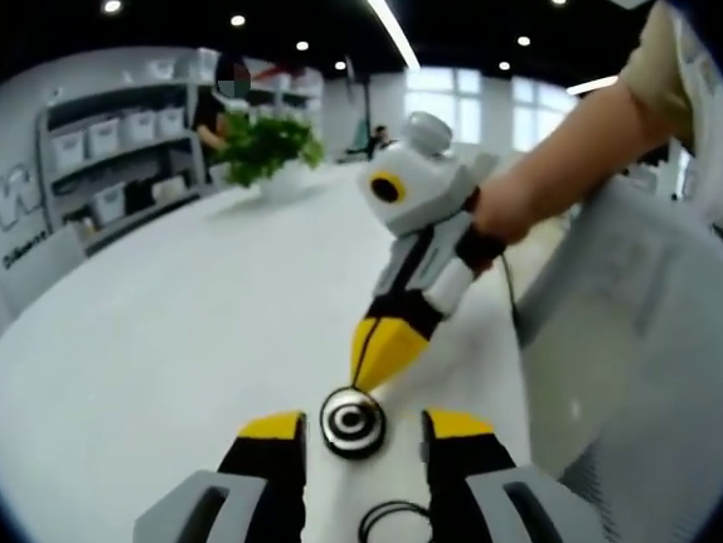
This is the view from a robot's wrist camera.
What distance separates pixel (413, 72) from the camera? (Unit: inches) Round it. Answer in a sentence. Pixel (413, 72) lies at roughly 146 inches from the camera.
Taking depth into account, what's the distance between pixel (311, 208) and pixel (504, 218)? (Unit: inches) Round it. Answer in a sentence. The 3D distance between pixel (311, 208) and pixel (504, 218) comes to 22 inches.
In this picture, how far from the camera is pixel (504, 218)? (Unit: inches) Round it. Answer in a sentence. From the lens, pixel (504, 218) is about 8 inches away.
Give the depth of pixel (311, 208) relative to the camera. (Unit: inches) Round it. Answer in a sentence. Seen from the camera, pixel (311, 208) lies at a depth of 27 inches.
